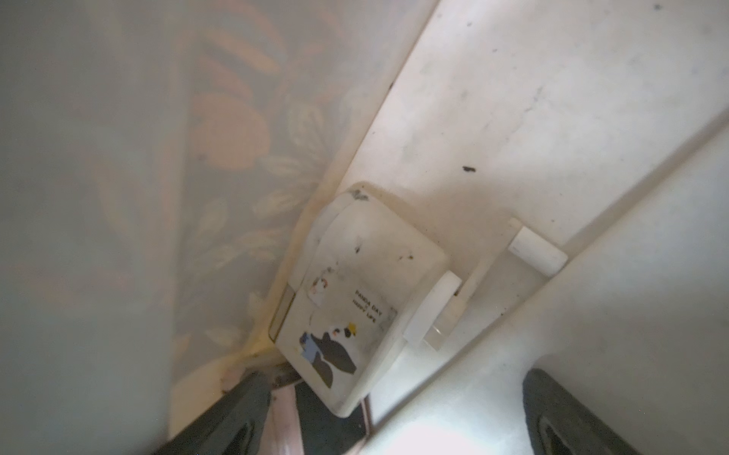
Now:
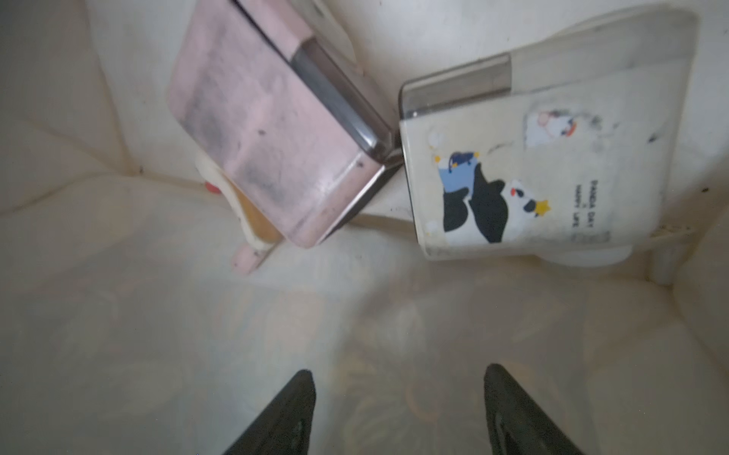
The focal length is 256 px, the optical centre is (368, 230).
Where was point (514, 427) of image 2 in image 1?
on the gripper
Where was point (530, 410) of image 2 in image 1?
on the gripper
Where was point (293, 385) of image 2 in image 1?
on the gripper
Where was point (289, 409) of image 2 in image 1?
on the gripper
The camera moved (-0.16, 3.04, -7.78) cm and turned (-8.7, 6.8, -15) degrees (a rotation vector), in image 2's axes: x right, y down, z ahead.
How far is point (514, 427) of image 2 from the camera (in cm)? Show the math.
Same point in image 1: it moves with the camera, so can't triangulate
Depth: about 7.4 cm
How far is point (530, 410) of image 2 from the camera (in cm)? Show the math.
Same point in image 1: it moves with the camera, so can't triangulate
Depth: about 7.1 cm
